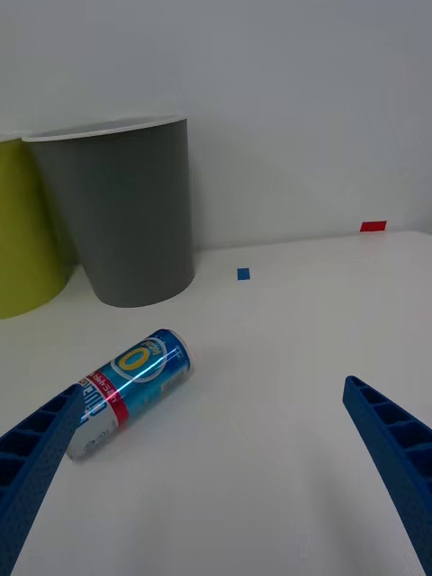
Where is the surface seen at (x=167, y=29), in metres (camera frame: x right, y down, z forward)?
(-0.061, -0.360, 0.480)

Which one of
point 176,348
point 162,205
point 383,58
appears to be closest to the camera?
point 176,348

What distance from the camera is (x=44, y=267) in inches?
20.33

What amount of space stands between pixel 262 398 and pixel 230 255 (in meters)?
0.325

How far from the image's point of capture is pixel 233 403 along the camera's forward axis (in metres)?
0.330

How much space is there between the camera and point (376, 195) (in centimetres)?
60.0

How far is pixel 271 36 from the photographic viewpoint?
19.07 inches

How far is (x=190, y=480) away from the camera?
0.884 ft

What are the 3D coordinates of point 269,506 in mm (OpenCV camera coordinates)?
(40, 152, 246)

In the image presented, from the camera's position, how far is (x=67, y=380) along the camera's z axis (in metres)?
0.380

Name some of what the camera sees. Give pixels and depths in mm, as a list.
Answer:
- can (131, 384): 306 mm

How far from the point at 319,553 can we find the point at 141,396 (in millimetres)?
175

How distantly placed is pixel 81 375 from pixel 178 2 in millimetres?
493

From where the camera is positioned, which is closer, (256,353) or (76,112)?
(256,353)

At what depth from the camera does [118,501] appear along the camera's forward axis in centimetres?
26.0

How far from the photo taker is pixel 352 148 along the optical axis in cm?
56.1

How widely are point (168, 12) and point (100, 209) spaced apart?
0.969 ft

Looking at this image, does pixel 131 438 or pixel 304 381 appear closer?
pixel 131 438
